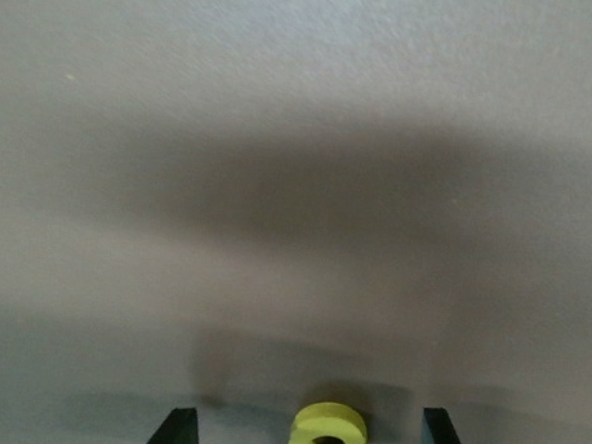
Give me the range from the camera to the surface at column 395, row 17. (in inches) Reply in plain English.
The surface at column 395, row 17 is at a depth of 4.8 in.
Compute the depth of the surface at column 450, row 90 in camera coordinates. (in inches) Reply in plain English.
The estimated depth of the surface at column 450, row 90 from the camera is 5.0 in.
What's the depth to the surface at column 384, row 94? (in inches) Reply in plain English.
From the viewpoint of this photo, the surface at column 384, row 94 is 5.0 in away.
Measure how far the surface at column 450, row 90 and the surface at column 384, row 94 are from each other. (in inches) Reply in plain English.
The direct distance between the surface at column 450, row 90 and the surface at column 384, row 94 works out to 0.7 in.
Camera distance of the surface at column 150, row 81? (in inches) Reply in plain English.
The range from the camera to the surface at column 150, row 81 is 5.2 in.
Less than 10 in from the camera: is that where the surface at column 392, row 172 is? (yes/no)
Yes.
